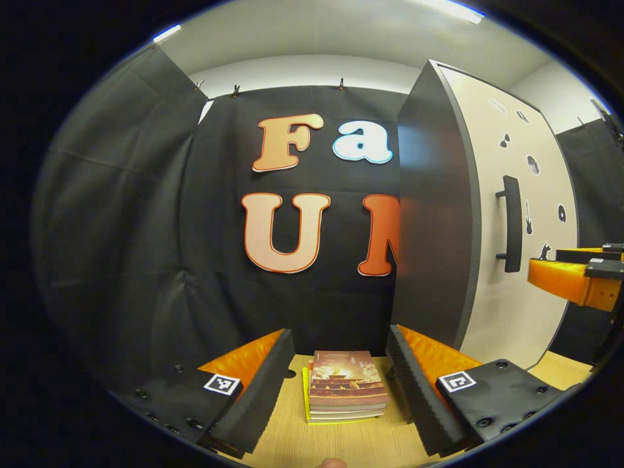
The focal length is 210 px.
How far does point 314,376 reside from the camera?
0.393 meters

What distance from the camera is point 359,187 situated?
28.47 inches

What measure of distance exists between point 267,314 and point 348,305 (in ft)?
1.030

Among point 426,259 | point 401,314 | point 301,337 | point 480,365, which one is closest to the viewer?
point 480,365

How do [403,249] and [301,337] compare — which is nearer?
[403,249]

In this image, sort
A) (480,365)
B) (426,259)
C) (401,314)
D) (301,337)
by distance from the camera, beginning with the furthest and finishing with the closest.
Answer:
1. (301,337)
2. (401,314)
3. (426,259)
4. (480,365)

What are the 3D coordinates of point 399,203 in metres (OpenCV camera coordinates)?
(0.312, -0.125, 0.692)

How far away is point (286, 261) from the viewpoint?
28.69 inches

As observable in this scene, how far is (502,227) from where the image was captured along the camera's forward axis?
8.45 inches

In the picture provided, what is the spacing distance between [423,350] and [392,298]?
2.136ft

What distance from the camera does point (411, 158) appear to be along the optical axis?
49.1cm

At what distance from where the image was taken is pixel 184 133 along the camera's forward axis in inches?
27.36

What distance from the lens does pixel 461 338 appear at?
21.9 centimetres

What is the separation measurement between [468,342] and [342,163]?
2.438ft

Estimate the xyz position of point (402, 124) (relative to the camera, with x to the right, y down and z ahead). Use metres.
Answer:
(0.289, -0.419, 0.555)

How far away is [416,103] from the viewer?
16.08 inches

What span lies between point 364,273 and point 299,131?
68.9cm

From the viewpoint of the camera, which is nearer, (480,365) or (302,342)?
(480,365)

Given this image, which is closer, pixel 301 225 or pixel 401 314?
pixel 401 314

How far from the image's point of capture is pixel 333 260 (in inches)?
28.05

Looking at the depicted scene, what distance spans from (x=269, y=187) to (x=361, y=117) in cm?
52.9

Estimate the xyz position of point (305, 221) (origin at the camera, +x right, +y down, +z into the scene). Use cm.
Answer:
(-2.5, -5.1, 72.9)

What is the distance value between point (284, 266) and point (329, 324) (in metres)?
0.295
